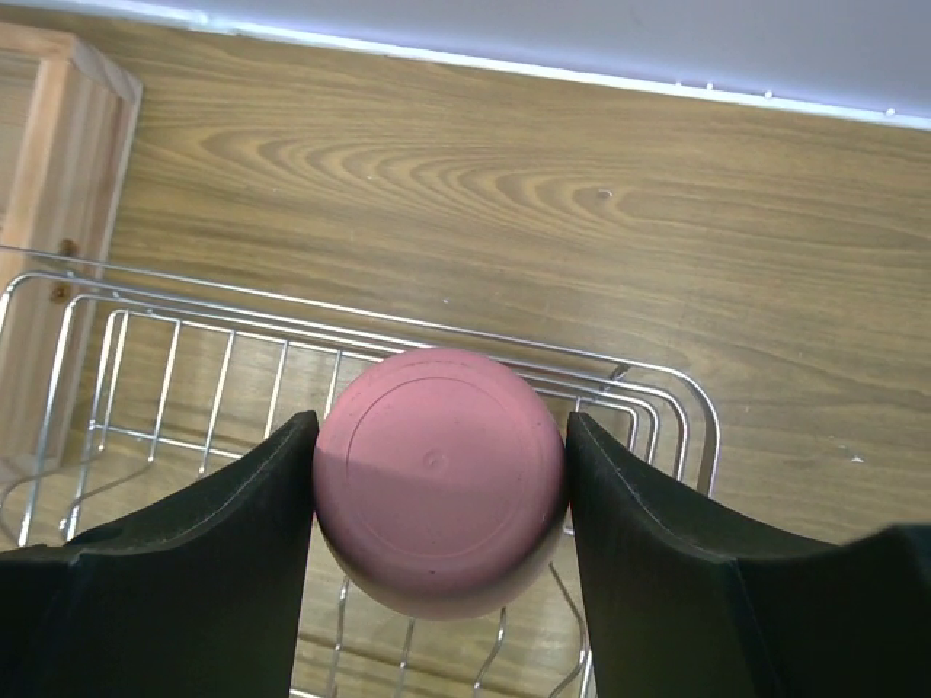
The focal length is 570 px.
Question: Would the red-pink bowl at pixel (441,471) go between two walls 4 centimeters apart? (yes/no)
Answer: no

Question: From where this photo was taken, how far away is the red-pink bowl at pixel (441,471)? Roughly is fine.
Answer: about 12 centimeters

